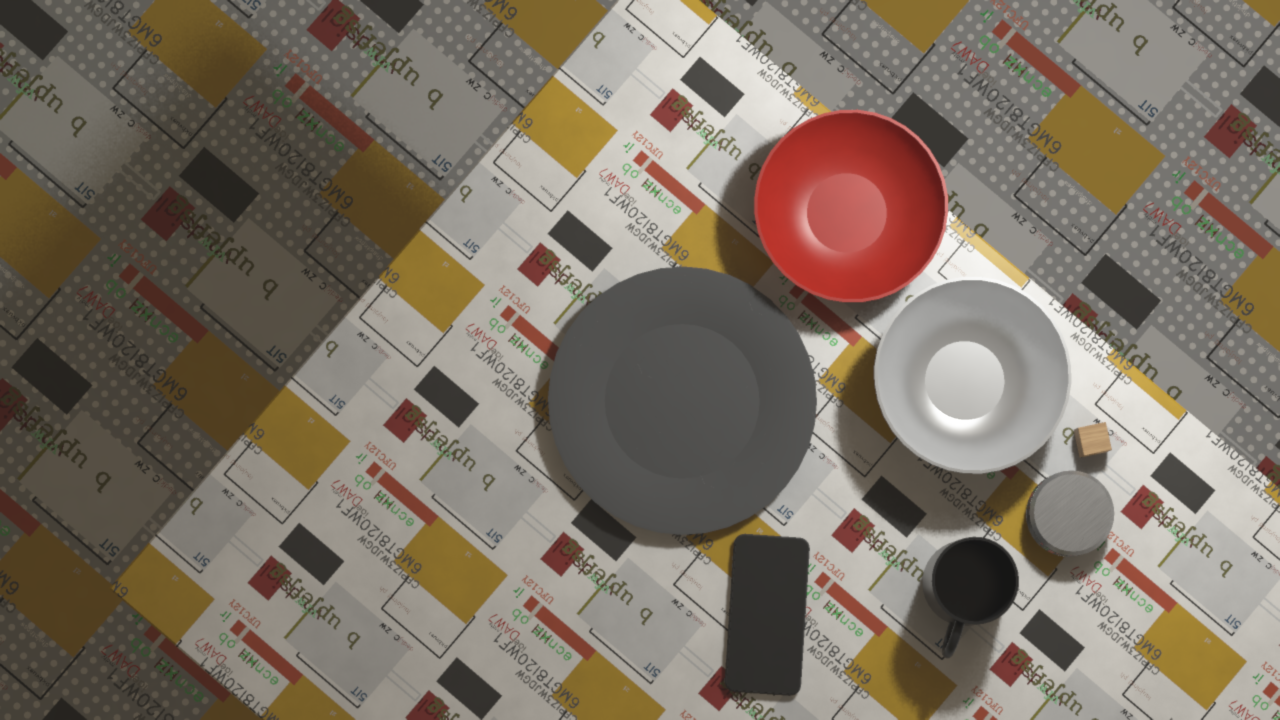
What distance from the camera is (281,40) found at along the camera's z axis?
4284mm

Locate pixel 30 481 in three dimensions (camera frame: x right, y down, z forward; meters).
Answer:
(-0.730, 0.146, 4.226)

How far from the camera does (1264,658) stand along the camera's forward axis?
3.54 metres

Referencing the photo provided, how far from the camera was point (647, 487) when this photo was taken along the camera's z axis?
3532 mm

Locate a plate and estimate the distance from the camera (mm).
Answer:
[682, 400], 3546 mm

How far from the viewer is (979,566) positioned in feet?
11.61

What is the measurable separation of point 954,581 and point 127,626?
1152mm

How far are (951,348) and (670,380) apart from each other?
286 mm

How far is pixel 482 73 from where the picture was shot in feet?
14.07

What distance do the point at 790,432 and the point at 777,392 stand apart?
0.140ft

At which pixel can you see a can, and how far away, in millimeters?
[1070,513], 3516 millimeters

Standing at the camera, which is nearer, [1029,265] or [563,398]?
[563,398]

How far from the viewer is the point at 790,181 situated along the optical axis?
355.9 cm

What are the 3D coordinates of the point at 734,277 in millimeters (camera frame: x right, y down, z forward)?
(95, -83, 3546)

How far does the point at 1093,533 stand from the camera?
3.51 meters

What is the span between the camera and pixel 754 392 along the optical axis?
139.72 inches

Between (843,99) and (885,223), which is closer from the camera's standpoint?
(885,223)

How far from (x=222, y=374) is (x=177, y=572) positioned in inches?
29.58
